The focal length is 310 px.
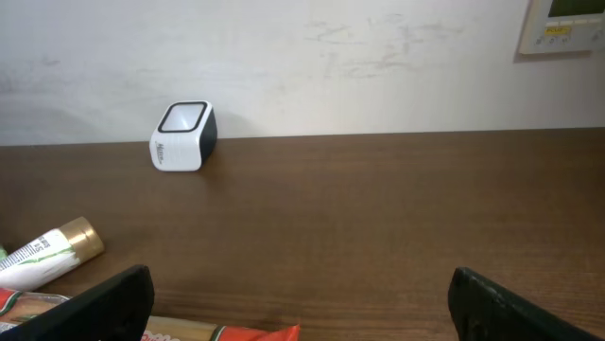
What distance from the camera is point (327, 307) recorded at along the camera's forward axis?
279 mm

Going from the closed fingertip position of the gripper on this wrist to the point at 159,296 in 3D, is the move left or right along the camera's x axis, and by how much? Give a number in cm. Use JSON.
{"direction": "left", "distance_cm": 14.0}

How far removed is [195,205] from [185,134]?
0.134 metres

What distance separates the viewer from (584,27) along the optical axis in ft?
1.624

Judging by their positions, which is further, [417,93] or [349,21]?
[417,93]

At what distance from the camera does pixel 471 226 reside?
0.358 metres

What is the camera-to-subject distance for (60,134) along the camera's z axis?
682 mm

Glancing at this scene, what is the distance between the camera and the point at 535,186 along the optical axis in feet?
1.375

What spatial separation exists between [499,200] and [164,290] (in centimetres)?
41.7

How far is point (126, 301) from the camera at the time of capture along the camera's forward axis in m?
0.081

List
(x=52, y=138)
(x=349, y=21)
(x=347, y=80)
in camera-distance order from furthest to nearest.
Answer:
(x=52, y=138)
(x=347, y=80)
(x=349, y=21)

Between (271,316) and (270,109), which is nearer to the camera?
(271,316)

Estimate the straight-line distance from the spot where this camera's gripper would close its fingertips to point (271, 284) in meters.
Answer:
0.228

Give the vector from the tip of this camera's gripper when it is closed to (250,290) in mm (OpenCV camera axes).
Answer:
(-48, 84, 207)

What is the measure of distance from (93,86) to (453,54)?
27.38 inches

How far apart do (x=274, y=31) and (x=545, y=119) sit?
0.534 m

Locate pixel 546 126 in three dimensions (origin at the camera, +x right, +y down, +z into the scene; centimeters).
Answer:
(47.3, -8.2, 58.2)

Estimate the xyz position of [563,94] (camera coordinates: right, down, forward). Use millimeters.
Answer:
(478, -136, 550)

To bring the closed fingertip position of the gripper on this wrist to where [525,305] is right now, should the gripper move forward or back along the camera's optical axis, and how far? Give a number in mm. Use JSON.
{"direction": "back", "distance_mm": 27}

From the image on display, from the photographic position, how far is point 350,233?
0.364 metres

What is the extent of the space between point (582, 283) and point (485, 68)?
0.390m

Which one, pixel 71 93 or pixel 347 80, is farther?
pixel 71 93

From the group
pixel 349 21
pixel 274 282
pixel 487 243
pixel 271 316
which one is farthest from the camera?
pixel 349 21

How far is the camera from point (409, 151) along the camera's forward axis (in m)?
0.538

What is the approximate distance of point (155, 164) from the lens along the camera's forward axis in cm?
52.9

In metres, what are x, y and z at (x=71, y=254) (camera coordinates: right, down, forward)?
(-0.243, 0.090, 0.323)

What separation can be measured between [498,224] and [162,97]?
612mm
